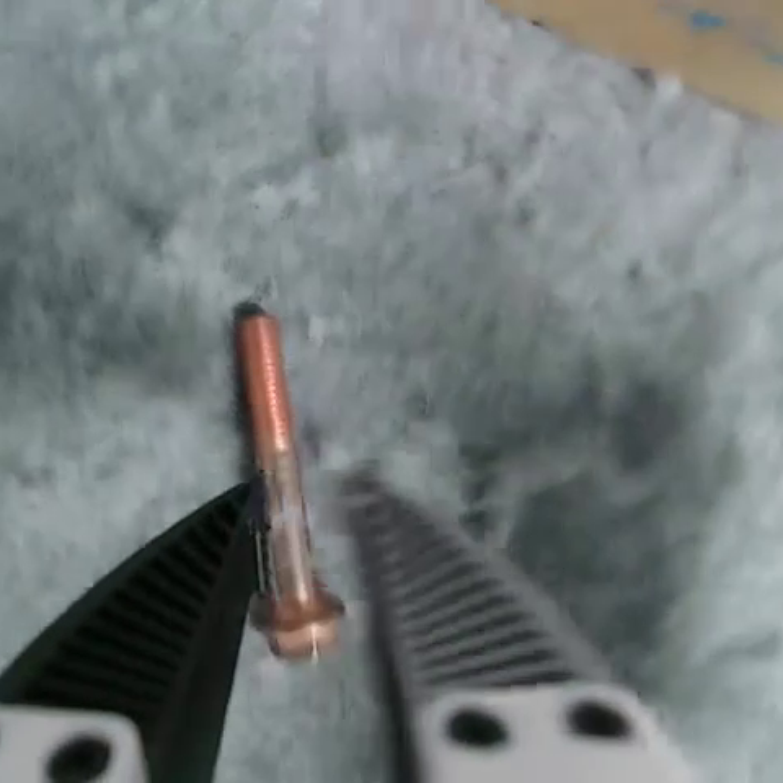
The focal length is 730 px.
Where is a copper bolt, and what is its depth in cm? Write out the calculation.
Pixel: (304, 612)
Opposite edges: (276, 321), (306, 657)
Apparent size = √((306 − 276)² + (657 − 321)²) = 337 px
Actual size ≈ 7.0 cm
Distance = focal length × actual size ÷ apparent size = 730 × 7.0 ÷ 337 = 15.2 cm
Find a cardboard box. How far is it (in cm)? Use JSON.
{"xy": [749, 53], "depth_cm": 16.1}
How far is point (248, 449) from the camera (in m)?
0.162
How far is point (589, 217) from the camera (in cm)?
17.8
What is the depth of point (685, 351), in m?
0.186
